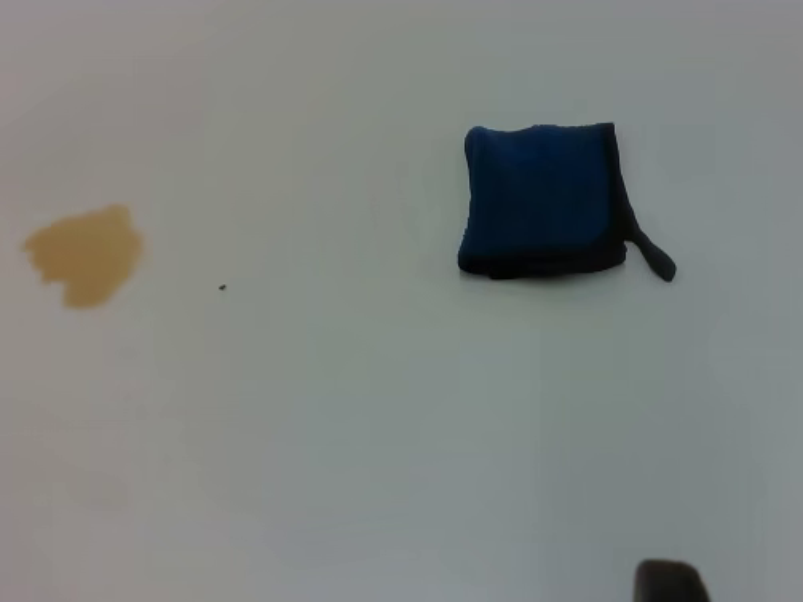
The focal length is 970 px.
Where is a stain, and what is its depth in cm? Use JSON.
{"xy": [87, 251], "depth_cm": 60.5}
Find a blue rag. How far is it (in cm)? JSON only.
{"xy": [551, 211], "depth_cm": 59.4}
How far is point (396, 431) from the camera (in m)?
0.533
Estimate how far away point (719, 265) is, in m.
0.586
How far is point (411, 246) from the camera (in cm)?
60.1
